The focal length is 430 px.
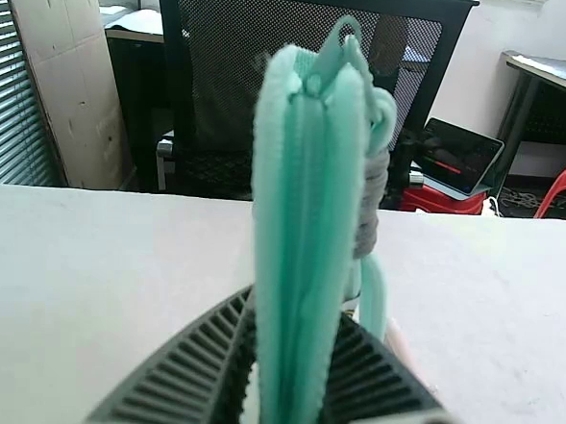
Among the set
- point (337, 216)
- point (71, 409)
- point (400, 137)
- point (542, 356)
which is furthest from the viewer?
point (400, 137)

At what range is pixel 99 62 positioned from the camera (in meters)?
1.049

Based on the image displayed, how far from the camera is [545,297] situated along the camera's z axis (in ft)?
1.264

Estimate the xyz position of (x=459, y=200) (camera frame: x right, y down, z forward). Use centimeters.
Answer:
(46.3, -3.0, 112.9)

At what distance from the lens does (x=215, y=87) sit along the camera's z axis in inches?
27.64

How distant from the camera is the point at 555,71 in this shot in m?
1.552

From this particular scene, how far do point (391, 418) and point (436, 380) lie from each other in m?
0.237

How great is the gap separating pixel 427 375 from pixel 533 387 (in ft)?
0.247

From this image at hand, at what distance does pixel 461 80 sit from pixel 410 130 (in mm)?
1323

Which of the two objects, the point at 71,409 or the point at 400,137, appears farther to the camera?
the point at 400,137

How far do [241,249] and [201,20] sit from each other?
38.6cm

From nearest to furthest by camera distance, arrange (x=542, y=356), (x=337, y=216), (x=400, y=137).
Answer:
(x=337, y=216)
(x=542, y=356)
(x=400, y=137)

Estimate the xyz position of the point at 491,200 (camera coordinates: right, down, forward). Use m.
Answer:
(0.923, -0.051, 1.907)

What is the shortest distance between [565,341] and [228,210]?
12.45 inches

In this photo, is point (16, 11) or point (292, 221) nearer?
point (292, 221)

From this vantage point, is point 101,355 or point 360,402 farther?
point 101,355

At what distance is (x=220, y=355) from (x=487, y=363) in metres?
0.274

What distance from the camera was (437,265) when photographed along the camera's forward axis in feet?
1.335

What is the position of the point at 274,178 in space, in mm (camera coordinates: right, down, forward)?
(-2, -7, 94)

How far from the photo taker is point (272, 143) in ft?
0.304

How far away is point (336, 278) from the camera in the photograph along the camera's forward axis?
0.095 metres

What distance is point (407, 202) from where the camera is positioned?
1140 millimetres

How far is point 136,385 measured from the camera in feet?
0.314
